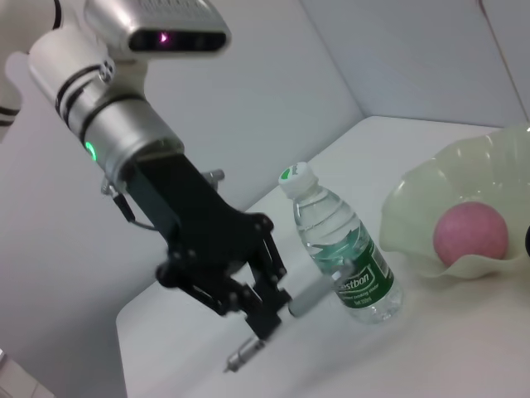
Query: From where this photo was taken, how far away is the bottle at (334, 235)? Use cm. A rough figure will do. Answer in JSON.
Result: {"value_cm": 46}
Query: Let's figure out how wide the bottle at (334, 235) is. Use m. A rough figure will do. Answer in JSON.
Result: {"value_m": 0.06}
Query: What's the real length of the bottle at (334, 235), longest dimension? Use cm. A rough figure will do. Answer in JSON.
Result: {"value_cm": 18}
